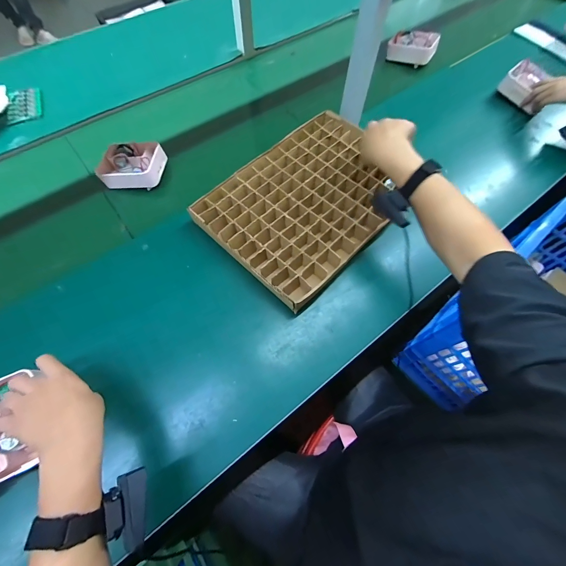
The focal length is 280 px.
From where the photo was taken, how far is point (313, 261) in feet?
1.601

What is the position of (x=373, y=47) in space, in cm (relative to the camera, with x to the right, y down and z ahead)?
(17.2, -44.9, 53.2)

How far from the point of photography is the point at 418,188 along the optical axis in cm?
42.0

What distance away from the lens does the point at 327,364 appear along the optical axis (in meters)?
0.468

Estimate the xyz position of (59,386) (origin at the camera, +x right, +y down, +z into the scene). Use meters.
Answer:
(-0.276, 0.128, 0.345)

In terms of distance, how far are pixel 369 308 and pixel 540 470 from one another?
0.331 metres

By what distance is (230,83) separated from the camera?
873mm

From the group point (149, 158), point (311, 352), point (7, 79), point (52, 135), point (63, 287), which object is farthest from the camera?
point (7, 79)

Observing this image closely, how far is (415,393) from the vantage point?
736mm

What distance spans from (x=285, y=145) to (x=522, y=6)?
1208 millimetres

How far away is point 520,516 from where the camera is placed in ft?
0.577

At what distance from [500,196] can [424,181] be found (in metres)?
0.333

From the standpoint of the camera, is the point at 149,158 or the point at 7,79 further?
the point at 7,79

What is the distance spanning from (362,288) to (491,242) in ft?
0.690

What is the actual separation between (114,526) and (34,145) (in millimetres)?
825

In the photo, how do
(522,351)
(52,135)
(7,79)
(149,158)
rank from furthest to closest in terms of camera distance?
(7,79) > (52,135) > (149,158) > (522,351)

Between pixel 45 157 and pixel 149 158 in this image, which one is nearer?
pixel 149 158

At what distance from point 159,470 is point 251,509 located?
0.191 m

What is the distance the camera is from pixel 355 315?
49.9 centimetres

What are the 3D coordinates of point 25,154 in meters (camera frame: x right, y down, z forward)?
(-0.626, -0.313, 0.679)

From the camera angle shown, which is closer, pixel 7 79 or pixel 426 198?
pixel 426 198

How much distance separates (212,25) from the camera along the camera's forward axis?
0.821m

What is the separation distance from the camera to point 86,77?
0.776 m
